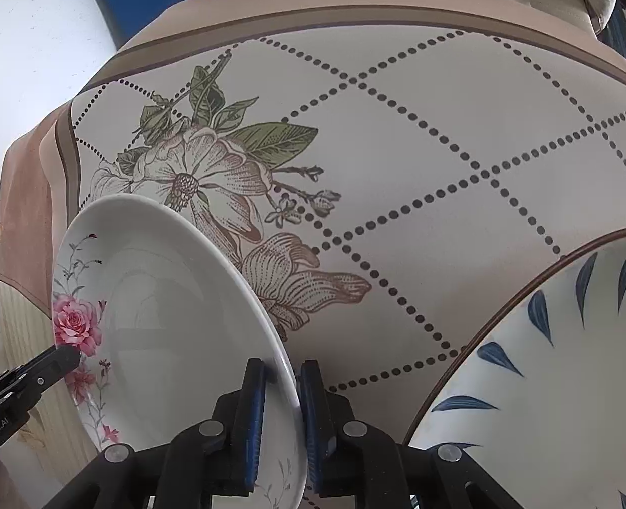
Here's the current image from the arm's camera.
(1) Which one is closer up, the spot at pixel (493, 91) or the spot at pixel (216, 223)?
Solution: The spot at pixel (493, 91).
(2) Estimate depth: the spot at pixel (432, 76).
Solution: Approximately 10.8 centimetres.
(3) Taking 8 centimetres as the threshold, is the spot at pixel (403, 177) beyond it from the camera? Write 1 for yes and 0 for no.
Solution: 1
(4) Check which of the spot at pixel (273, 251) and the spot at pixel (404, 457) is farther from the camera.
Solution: The spot at pixel (273, 251).
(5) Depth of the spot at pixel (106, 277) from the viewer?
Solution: Approximately 15.5 centimetres.
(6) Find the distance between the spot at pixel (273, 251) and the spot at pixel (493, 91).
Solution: Approximately 12.3 centimetres.
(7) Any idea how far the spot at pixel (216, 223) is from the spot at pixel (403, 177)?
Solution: Approximately 9.2 centimetres.
